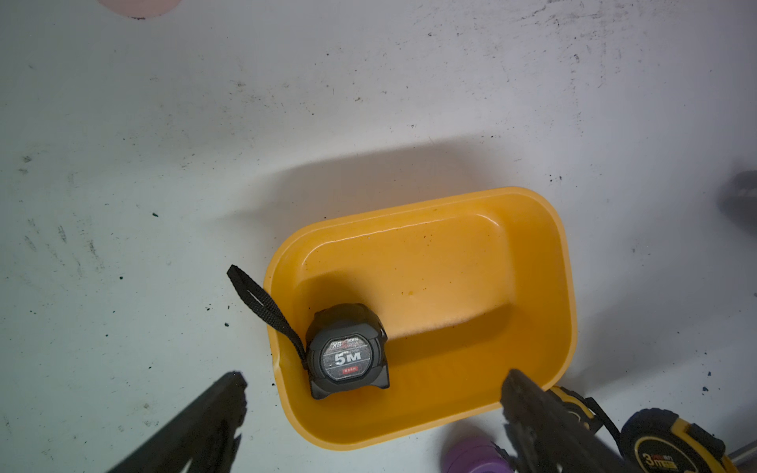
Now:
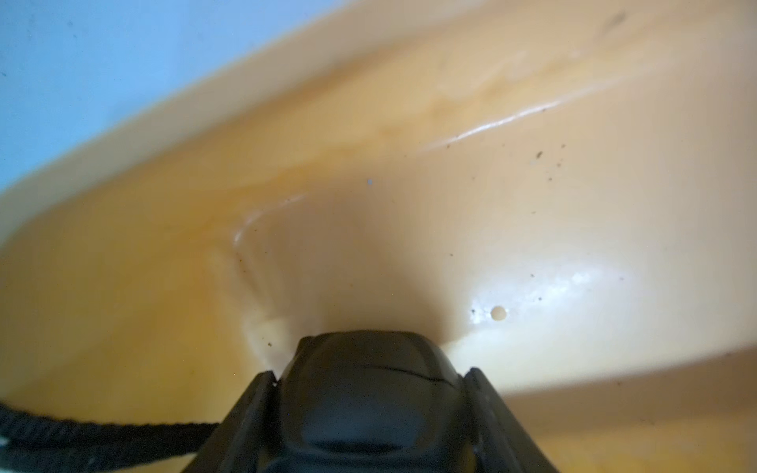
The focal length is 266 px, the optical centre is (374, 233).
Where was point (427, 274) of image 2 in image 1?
[386, 276]
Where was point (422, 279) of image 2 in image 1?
[384, 278]
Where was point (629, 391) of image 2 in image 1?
[456, 329]
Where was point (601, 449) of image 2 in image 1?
[448, 358]
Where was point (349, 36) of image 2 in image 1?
[368, 190]
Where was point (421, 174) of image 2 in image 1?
[388, 238]
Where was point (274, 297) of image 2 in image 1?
[319, 282]
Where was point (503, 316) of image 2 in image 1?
[413, 295]
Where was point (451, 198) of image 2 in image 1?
[397, 247]
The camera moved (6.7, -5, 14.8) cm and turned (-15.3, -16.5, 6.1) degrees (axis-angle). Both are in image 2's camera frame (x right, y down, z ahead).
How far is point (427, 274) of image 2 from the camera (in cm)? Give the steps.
Same point in image 1: (386, 276)
Lens distortion: small
Corrected for the turn = (386, 276) rotated by (15.3, 16.5, -6.1) degrees = (467, 199)
Shift in y = 199 − 274 = -75 px
Pixels from centre = 199 − 233 = -34 px
Depth = (focal length × move down − pixels from centre × move ahead) / shift = (266 × (-5) − (-34) × 14.8) / (-75) = (-1330 − (-503.2)) / (-75) = -826.8 / (-75) = 11.0 cm
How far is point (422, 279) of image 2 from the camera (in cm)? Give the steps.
Same point in image 1: (384, 278)
Lens distortion: small
Corrected for the turn = (384, 278) rotated by (15.3, 16.5, -6.1) degrees = (465, 201)
Shift in y = 201 − 279 = -78 px
Pixels from centre = 201 − 233 = -32 px
Depth = (focal length × move down − pixels from centre × move ahead) / shift = (266 × (-5) − (-32) × 14.8) / (-78) = (-1330 − (-473.6)) / (-78) = -856.4 / (-78) = 11.0 cm
